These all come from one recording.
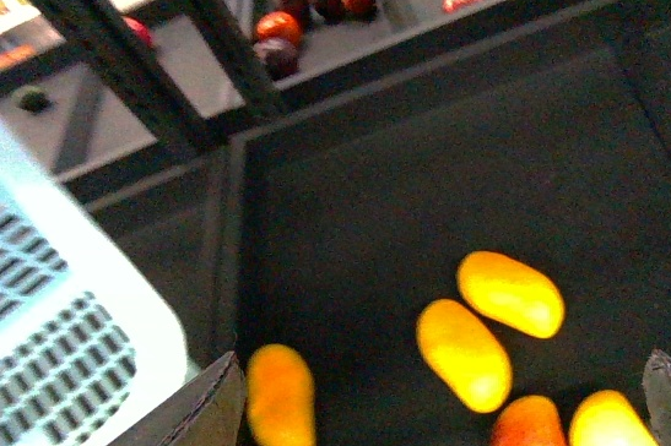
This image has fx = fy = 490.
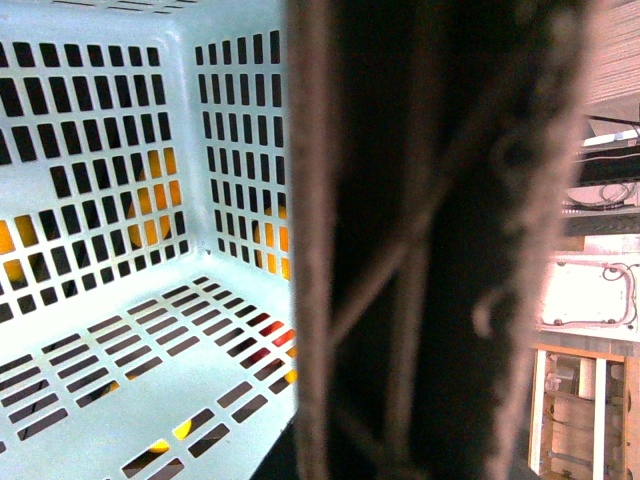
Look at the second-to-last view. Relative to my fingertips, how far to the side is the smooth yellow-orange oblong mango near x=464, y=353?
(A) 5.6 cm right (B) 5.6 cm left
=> A
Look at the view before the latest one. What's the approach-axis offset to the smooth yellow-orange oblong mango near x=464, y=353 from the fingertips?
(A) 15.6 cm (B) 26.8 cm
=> B
